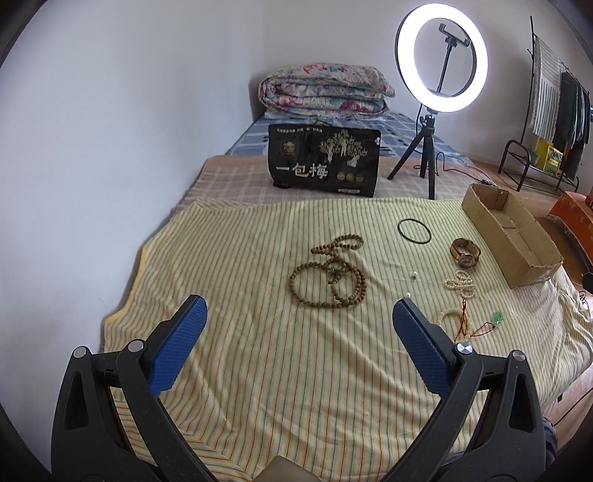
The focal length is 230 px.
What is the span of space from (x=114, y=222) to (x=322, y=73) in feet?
3.703

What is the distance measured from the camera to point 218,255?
0.344 metres

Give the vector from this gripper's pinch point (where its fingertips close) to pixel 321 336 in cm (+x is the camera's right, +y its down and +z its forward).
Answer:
(2.9, 8.6, 11.8)

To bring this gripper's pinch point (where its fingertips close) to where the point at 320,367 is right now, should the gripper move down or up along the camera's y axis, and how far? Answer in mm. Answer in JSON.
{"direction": "down", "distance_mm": 113}

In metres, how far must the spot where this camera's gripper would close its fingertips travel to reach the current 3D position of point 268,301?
0.168

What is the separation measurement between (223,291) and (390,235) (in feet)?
0.945

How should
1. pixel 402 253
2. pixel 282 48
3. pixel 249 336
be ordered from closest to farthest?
pixel 249 336
pixel 402 253
pixel 282 48

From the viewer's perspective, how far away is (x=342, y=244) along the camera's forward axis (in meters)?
0.354

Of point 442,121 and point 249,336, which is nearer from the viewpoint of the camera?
point 249,336

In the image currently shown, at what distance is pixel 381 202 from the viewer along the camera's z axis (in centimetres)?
45.6

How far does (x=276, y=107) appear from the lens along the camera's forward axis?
3.537 ft

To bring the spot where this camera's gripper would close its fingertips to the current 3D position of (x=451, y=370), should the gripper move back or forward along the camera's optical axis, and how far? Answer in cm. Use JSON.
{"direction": "back", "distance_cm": 7.7}

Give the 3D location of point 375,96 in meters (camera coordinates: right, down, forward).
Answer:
(0.423, -0.738, 1.025)

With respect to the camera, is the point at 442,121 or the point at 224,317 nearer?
the point at 224,317

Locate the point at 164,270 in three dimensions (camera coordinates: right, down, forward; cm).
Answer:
(-21.1, 6.0, 31.6)

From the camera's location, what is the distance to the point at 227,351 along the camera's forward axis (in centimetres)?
23.1

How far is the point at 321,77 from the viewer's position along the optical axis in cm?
96.1

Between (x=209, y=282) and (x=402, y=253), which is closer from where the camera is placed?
(x=209, y=282)

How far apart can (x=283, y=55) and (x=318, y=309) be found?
1625 mm

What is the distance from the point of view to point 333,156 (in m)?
0.449

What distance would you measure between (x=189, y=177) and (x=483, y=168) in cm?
221.4

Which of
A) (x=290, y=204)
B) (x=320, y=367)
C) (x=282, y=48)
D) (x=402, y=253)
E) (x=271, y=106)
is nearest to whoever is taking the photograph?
(x=320, y=367)

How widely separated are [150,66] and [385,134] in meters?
0.945

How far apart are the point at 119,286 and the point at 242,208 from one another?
279mm

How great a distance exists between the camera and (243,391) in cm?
19.5

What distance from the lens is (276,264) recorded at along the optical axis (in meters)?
0.332

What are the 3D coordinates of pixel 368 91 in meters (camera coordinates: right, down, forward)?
(0.382, -0.764, 1.011)
